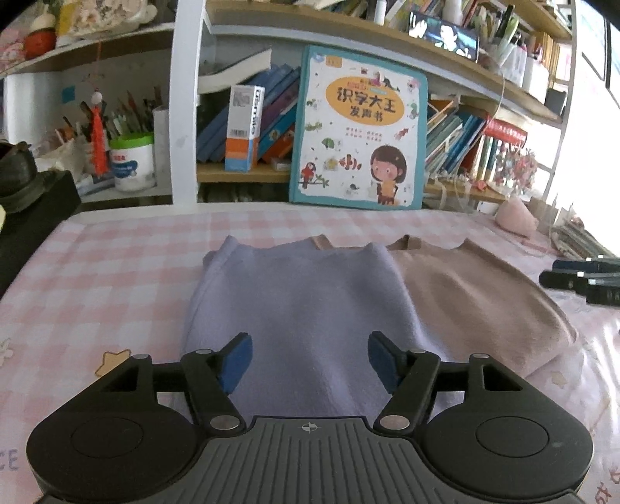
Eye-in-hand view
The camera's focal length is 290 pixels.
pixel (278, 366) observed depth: 6.9 in
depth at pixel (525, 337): 8.2 in
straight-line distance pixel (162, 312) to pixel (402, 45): 22.5 in
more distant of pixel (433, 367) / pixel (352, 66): pixel (352, 66)
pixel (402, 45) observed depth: 15.8 in
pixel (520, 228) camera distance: 20.2 in
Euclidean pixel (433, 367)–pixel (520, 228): 24.2 in
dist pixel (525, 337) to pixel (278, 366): 8.8 in
